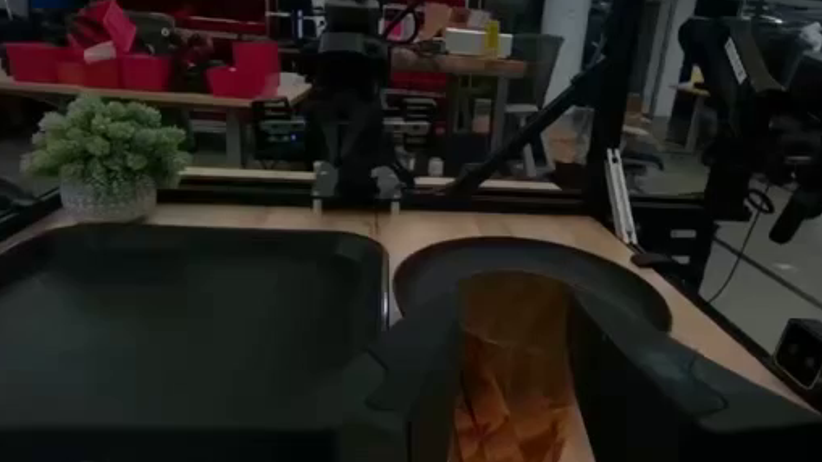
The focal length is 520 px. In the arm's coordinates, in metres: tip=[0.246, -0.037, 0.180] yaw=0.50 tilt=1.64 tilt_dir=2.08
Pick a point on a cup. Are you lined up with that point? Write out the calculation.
Cup: pixel (509, 391)
Going straight down, the gripper lands: below the image
Error right in the image ~ 0.017 m
Error up in the image ~ 0.137 m
Image right, in the arm's axes = (cos(yaw), sin(yaw)) = (cos(0.50), sin(0.50)) = (0.878, 0.479)
Image up, in the arm's axes = (-sin(yaw), cos(yaw)) = (-0.479, 0.878)
Move = error right * image right + error up * image up = 0.017 * (0.878, 0.479) + 0.137 * (-0.479, 0.878) = (-0.051, 0.128) m
Target = tip + move = (0.246, -0.037) + (-0.051, 0.128) = (0.195, 0.091) m
Distance to move = sqrt((-0.051)**2 + 0.128**2) = 0.138 m
Lined up (within 0.02 m)? 0.138 >= 0.02, so no
